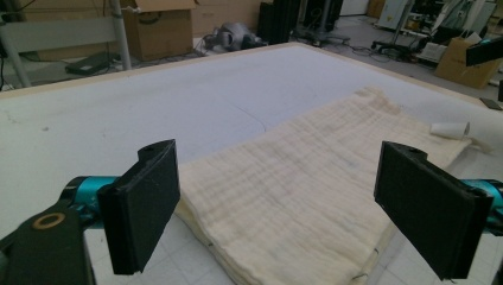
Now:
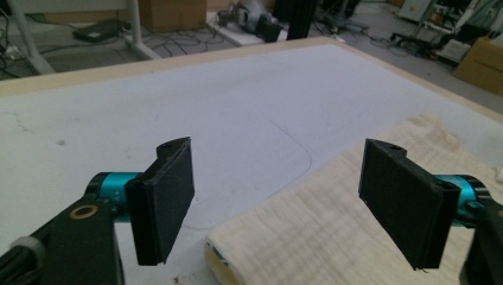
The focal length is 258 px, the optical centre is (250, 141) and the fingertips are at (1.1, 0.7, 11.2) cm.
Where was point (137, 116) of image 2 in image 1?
[113, 108]
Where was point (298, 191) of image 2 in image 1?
[245, 144]
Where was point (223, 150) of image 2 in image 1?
[187, 126]
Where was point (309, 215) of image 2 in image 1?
[252, 160]
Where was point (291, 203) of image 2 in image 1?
[237, 152]
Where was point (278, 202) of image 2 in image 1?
[226, 152]
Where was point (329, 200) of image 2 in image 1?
[272, 150]
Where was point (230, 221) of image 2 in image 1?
[182, 165]
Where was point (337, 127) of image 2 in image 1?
[292, 105]
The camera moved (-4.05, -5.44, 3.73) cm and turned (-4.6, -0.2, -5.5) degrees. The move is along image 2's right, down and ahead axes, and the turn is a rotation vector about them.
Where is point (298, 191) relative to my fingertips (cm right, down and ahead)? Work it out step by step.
Match in image 1: (245, 144)
Lens distortion: small
With the camera's turn undone = (245, 144) rotated by (4.6, 0.2, 5.5) degrees = (247, 123)
Shift in y = 123 − 191 = -68 px
Pixels from centre = 123 − 141 = -18 px
Depth = (focal length × move down − pixels from centre × move ahead) ÷ shift = (258 × (-5.44) − (-18) × 3.73) ÷ (-68) = (-1403.52 − (-67.14)) ÷ (-68) = -1336.38 ÷ (-68) = 19.7 cm
Right of the camera = (x − centre x) × depth ÷ focal length = (298 − 250) × 19.7 ÷ 258 = 3.7 cm
Down from the camera = (y − centre y) × depth ÷ focal length = (191 − 141) × 19.7 ÷ 258 = 3.8 cm
From the fingertips = (right, down, depth) − fingertips = (3.7, 3.8, 19.7) − (1.1, 0.7, 11.2) = (2.6, 3.1, 8.5) cm
Between the fingers? no
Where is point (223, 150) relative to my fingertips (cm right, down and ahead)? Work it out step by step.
Match in image 1: (187, 126)
Lens distortion: small
With the camera's turn undone = (187, 126) rotated by (4.6, 0.2, 5.5) degrees = (190, 99)
Shift in y = 99 − 150 = -51 px
Pixels from centre = 99 − 141 = -42 px
Depth = (focal length × move down − pixels from centre × move ahead) ÷ shift = (258 × (-5.44) − (-42) × 3.73) ÷ (-51) = (-1403.52 − (-156.66)) ÷ (-51) = -1246.86 ÷ (-51) = 24.4 cm
Right of the camera = (x − centre x) × depth ÷ focal length = (223 − 250) × 24.4 ÷ 258 = -2.6 cm
Down from the camera = (y − centre y) × depth ÷ focal length = (150 − 141) × 24.4 ÷ 258 = 0.9 cm
From the fingertips = (right, down, depth) − fingertips = (-2.6, 0.9, 24.4) − (1.1, 0.7, 11.2) = (-3.7, 0.2, 13.2) cm
Between the fingers? no
